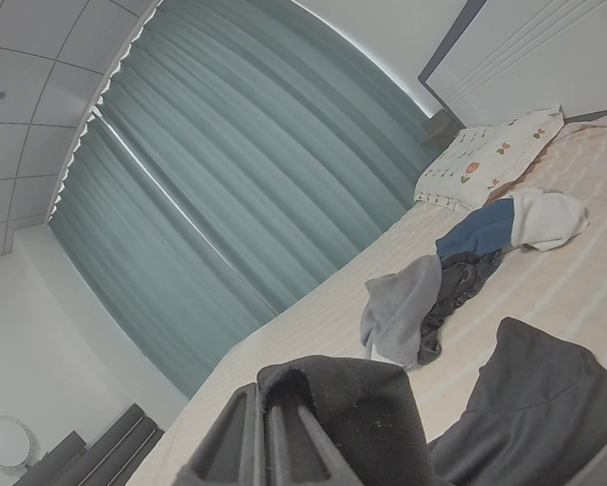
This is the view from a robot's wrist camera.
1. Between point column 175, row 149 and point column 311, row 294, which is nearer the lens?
Between point column 311, row 294 and point column 175, row 149, the lens is nearest to point column 311, row 294.
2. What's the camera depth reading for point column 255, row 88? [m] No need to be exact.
The z-distance from the camera to point column 255, row 88 is 1.5 m.
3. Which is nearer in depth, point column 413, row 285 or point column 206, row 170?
For point column 413, row 285 versus point column 206, row 170, closer to the camera is point column 413, row 285.
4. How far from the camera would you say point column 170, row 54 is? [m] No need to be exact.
Measured from the camera, point column 170, row 54 is 1.5 m away.
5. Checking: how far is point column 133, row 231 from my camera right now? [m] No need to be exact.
The camera's distance to point column 133, row 231 comes out to 1.9 m.
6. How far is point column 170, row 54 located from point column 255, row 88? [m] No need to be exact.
Straight-line distance, point column 170, row 54 to point column 255, row 88: 0.8 m.
